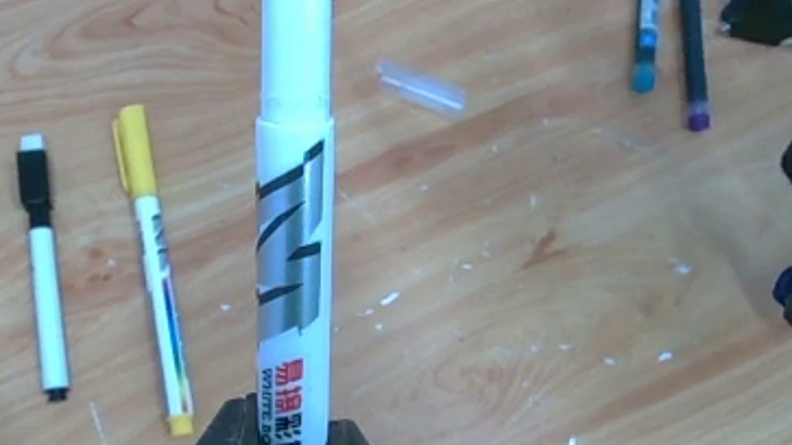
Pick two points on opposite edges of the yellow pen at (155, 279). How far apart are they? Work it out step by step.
Actual span ≈ 14.0 cm
Opposite edges: (126, 108), (183, 435)
Span in the image = √((183 − 126)² + (435 − 108)²) = 332 px
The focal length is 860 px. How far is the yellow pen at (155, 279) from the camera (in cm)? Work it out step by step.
Depth = focal length × actual span ÷ span in the image = 860 × 14.0 ÷ 332 = 36.3 cm
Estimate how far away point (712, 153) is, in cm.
40.1
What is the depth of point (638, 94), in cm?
40.4
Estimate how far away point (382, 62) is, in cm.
39.0
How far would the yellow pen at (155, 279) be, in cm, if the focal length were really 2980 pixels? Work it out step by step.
Depth = focal length × actual span ÷ span in the image = 2980 × 14.0 ÷ 332 = 125.7 cm
